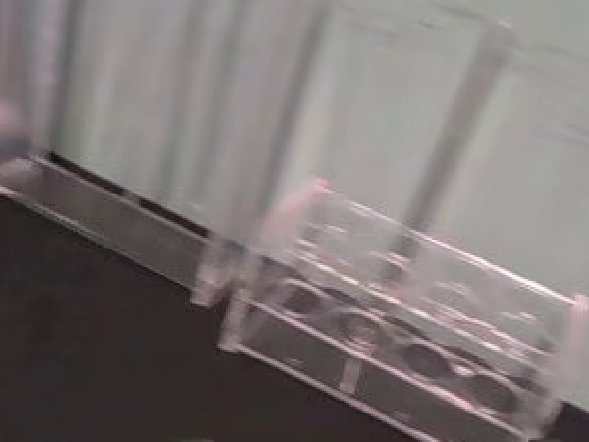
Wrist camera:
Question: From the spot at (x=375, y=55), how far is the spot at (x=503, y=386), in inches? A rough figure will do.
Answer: 7 in

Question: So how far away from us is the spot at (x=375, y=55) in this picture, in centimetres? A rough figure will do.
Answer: 41 cm

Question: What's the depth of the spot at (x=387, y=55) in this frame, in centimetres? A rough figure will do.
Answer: 40 cm

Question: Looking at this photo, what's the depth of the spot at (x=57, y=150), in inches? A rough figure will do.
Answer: 20 in

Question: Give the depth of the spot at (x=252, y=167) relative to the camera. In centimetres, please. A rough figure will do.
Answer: 46 cm

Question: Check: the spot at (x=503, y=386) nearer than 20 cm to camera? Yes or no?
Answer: no

